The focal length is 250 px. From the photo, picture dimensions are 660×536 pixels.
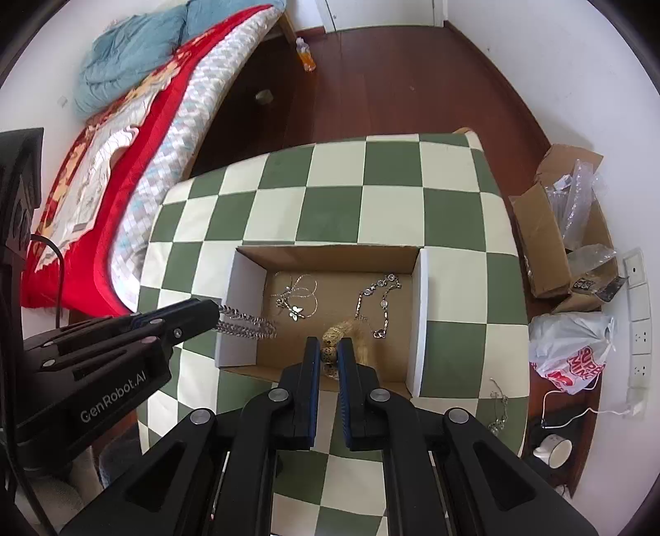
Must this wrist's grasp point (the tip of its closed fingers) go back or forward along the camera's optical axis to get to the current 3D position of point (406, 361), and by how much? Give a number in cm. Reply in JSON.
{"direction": "forward", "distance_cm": 11.0}

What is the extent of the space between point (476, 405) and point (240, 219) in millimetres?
375

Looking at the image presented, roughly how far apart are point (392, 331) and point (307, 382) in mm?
180

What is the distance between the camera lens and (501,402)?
7.92 inches

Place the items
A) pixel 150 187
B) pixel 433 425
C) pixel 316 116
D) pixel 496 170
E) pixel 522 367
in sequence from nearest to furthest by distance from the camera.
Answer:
pixel 433 425 < pixel 522 367 < pixel 150 187 < pixel 496 170 < pixel 316 116

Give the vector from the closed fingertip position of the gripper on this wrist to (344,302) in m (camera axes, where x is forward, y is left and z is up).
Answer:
(0.141, -0.017, 0.013)

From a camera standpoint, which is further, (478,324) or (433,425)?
(478,324)

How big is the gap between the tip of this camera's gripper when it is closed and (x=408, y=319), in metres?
0.145

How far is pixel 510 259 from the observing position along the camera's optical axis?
0.775 ft

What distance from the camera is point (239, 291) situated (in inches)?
9.76

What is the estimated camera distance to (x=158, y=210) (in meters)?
0.401

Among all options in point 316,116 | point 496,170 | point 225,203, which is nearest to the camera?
point 225,203

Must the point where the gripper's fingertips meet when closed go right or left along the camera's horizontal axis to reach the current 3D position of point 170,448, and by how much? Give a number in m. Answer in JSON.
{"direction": "left", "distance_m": 0.046}

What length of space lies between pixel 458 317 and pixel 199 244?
356mm

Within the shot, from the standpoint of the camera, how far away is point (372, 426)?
2.73 inches

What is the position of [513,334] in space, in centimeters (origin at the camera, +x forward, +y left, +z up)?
(21.7, -20.0, -5.8)

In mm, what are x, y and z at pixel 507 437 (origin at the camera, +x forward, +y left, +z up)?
(187, -198, -173)

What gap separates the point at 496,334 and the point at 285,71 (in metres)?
1.698

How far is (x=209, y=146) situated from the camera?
109.1 centimetres

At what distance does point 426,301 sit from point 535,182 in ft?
2.124

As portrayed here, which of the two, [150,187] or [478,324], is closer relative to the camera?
[478,324]

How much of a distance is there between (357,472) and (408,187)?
1.106 feet

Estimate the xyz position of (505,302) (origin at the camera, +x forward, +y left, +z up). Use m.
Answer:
(0.227, -0.193, -0.025)

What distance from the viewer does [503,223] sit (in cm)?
24.8

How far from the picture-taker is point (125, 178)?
0.412 meters

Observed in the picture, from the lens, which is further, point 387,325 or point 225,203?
point 225,203

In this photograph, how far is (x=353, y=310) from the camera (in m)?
0.266
